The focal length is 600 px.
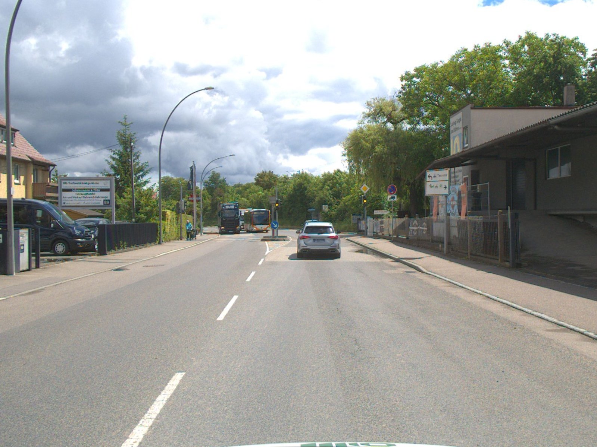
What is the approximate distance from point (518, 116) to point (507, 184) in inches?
333

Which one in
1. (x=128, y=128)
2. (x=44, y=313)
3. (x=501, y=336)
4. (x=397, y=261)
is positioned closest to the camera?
(x=501, y=336)

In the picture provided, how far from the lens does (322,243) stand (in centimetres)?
2370

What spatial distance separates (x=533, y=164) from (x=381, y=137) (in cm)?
2688

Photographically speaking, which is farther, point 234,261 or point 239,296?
point 234,261

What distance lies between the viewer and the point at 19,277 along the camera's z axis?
18.0 meters

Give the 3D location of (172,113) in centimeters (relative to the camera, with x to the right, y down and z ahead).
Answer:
(-826, -692, 3985)

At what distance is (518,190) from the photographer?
103 ft

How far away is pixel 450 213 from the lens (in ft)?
91.5

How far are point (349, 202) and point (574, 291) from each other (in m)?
66.6

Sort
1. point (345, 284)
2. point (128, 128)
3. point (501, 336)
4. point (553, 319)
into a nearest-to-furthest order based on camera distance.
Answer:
1. point (501, 336)
2. point (553, 319)
3. point (345, 284)
4. point (128, 128)

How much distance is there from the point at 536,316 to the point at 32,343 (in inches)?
304

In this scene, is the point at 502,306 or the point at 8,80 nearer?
the point at 502,306

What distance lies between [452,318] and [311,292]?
4.34 m

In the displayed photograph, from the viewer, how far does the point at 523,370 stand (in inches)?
248

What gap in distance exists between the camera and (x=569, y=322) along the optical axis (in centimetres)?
913

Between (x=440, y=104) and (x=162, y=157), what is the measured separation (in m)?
22.7

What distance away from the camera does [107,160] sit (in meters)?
46.6

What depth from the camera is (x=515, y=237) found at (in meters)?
20.9

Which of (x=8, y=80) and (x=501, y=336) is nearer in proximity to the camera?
(x=501, y=336)

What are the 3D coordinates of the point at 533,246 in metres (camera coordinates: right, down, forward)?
(8.21, 0.76, 20.84)

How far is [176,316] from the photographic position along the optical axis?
9875 mm

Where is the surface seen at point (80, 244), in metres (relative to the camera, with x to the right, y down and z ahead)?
(-9.81, 0.90, 27.44)
